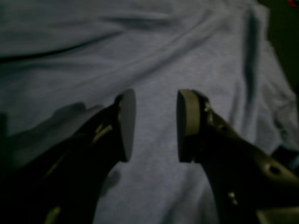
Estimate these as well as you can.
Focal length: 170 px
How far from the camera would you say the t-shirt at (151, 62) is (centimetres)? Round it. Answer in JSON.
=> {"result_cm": 25}
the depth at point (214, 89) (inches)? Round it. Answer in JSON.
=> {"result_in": 11}
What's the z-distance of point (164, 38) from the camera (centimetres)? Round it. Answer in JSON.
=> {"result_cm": 28}
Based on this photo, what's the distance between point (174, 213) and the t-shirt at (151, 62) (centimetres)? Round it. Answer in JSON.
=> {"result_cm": 20}
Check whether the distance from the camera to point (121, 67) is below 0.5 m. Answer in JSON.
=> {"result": true}
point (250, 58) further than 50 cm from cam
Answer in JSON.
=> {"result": false}
